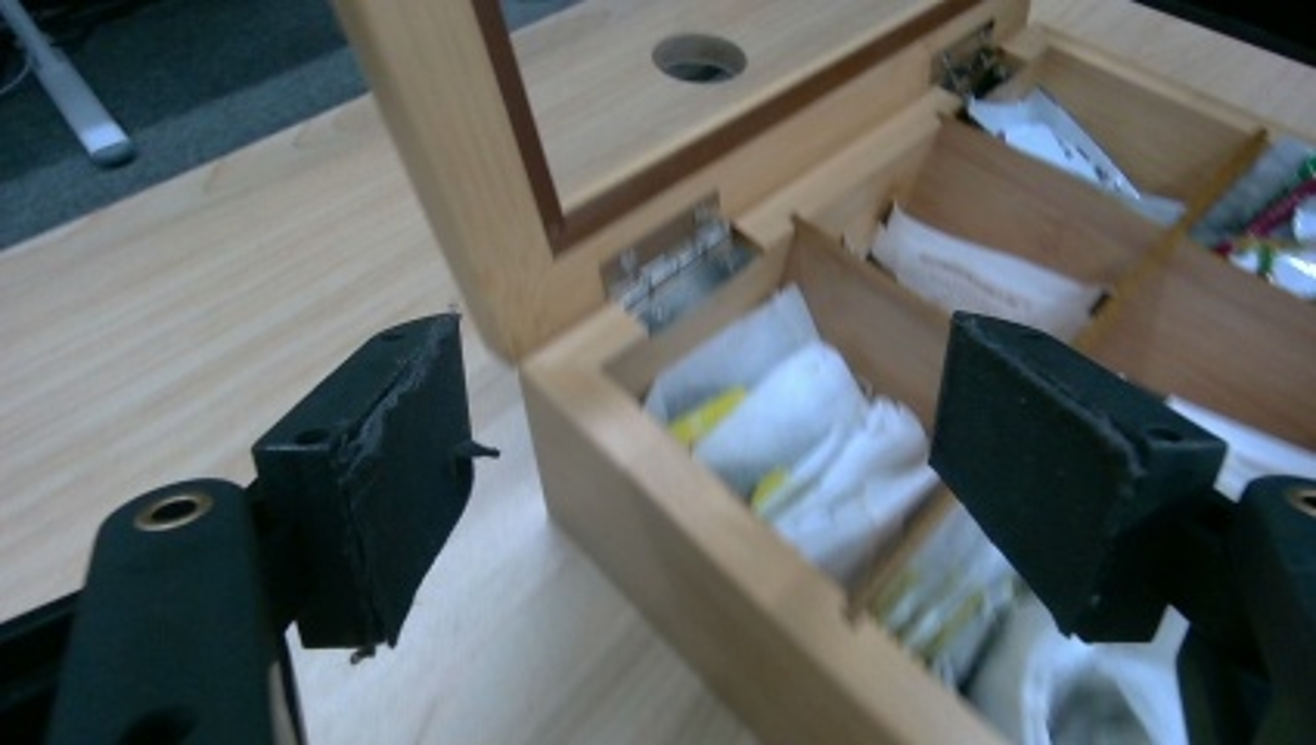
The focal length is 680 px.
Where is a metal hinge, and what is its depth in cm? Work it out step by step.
Pixel: (678, 265)
Edge pixels: (655, 234), (700, 301)
Size in the image = √((700 − 655)² + (301 − 234)²) = 81 px
Real size ≈ 1.9 cm
Depth = focal length × real size ÷ size in the image = 680 × 1.9 ÷ 81 = 16.0 cm
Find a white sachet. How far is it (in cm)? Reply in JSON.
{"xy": [966, 274], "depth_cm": 20.1}
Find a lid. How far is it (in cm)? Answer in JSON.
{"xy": [609, 116], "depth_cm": 32.1}
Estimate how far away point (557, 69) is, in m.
0.342
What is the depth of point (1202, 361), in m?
0.180
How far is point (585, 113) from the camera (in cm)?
32.2
